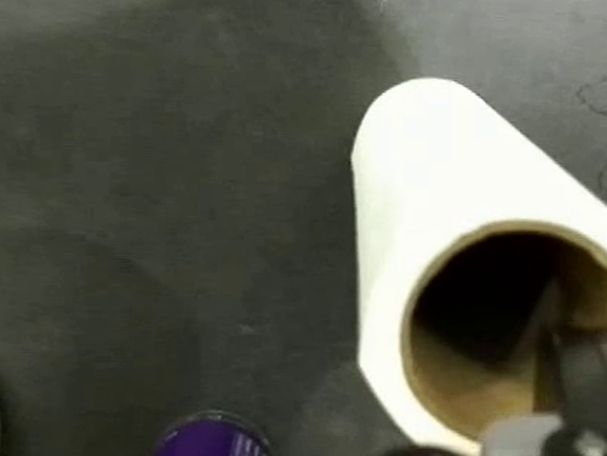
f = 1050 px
Along the camera's viewing axis, the surface at [86, 189] is 38.8 centimeters out.
Between the surface at [589, 217] and the surface at [582, 140], the more distant from the lens is the surface at [582, 140].
The depth of the surface at [333, 170] is 38.0 centimeters.
The surface at [187, 270] lies at roughly 39.3 centimeters from the camera.
Looking through the camera, the surface at [339, 63] is about 37.2 centimeters away.
The z-distance from the camera to the surface at [366, 10] is 36.7 centimeters.
